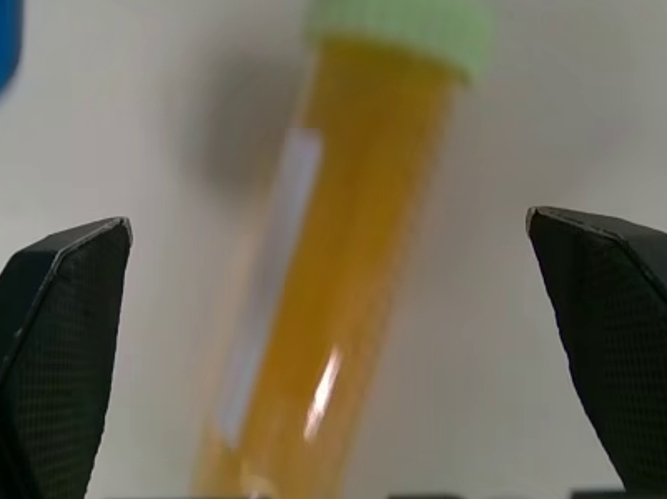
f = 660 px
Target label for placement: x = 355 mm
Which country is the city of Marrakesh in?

Morocco

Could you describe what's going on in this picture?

A blurry view from above shows a capped tube lying at a slant on a pale, plain surface. Dark gripper fingers with a fine textured grid reach in from the left and right edges. A bit of something blue peeks in at the upper left.

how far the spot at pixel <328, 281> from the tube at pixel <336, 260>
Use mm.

Somewhere around 4 mm.

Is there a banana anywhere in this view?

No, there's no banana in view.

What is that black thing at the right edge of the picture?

It's one of the gripper's fingers, with a textured inner face.

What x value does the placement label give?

355 mm

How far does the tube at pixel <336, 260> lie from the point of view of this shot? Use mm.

117 mm, roughly.

